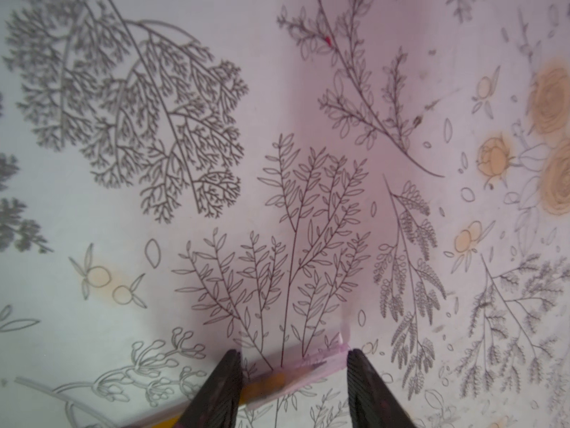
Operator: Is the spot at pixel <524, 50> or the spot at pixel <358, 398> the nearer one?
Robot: spot at pixel <358, 398>
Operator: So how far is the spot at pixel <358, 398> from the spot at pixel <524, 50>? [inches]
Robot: 5.6
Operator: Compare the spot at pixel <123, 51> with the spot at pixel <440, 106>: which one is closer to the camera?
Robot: spot at pixel <123, 51>
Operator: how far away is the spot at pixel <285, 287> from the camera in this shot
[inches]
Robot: 3.6
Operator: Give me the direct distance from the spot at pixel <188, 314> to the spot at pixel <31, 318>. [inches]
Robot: 1.7
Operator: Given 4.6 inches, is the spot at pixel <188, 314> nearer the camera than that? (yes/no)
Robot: Yes.
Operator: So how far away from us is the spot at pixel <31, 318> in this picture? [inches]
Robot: 2.9
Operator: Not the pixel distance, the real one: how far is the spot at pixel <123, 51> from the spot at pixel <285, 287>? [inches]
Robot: 3.3
